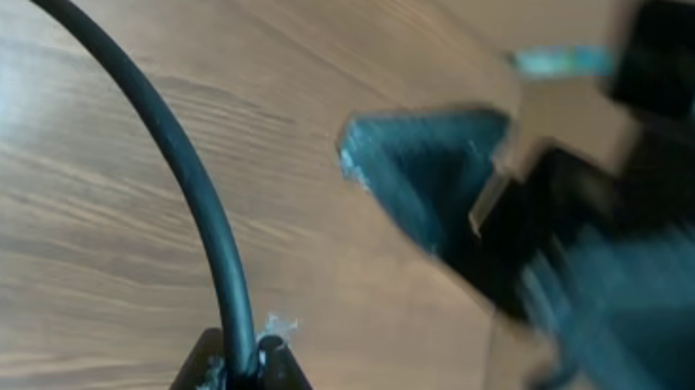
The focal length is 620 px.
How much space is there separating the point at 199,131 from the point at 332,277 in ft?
0.86

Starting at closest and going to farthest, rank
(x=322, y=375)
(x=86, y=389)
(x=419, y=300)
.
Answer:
(x=86, y=389)
(x=322, y=375)
(x=419, y=300)

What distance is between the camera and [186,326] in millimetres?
614

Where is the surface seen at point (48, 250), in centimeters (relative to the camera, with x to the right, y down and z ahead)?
(-25.7, 4.9, 50.2)

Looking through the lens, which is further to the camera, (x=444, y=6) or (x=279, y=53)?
(x=444, y=6)

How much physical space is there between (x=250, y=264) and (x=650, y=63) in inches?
20.13

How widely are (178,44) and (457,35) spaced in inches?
20.33

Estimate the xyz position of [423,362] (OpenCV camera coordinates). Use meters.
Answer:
(0.102, 0.236, 0.922)

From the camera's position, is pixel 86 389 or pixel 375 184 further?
pixel 86 389

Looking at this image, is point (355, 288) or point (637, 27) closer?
point (637, 27)

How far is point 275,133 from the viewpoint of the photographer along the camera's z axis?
0.69 meters

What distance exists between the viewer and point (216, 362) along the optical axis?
0.08m

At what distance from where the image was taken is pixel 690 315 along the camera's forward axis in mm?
168

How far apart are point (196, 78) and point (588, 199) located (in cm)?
45.4

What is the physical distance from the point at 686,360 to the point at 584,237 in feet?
0.24

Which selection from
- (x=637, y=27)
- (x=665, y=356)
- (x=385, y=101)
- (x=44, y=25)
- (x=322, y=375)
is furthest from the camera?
(x=385, y=101)

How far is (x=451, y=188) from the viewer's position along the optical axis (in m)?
0.26

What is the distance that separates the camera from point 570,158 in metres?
0.26

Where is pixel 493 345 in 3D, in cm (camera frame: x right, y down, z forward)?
(22.7, 23.9, 105.6)

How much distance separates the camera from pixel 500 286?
0.821 feet

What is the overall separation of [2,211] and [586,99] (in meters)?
0.91

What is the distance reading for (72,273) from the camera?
1.705 feet

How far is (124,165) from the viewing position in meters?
0.55
